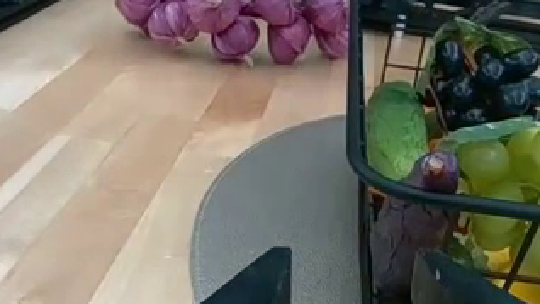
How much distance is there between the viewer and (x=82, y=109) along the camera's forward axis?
0.47 meters

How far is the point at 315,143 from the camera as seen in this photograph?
0.45m

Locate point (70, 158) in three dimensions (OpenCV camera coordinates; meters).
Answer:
(-0.145, 0.005, 0.412)

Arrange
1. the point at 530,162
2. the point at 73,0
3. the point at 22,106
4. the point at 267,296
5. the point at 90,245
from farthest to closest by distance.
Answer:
the point at 73,0 → the point at 22,106 → the point at 90,245 → the point at 530,162 → the point at 267,296

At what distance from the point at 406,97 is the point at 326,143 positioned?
0.11 m

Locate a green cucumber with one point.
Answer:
[398, 131]

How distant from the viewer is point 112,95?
50.0 cm

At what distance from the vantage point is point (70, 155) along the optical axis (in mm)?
417

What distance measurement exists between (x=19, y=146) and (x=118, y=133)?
71 millimetres

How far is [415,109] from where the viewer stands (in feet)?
1.12

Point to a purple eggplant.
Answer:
[411, 216]

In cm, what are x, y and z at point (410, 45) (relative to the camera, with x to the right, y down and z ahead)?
(17.1, -12.9, 66.4)

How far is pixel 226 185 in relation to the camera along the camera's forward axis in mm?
391

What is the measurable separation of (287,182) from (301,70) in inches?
8.39

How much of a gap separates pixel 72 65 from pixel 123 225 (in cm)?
26.5

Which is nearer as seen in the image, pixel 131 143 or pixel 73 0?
pixel 131 143

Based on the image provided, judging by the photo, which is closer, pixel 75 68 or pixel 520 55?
pixel 520 55

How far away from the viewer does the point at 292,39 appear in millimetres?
535

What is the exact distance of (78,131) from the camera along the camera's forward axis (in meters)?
0.45
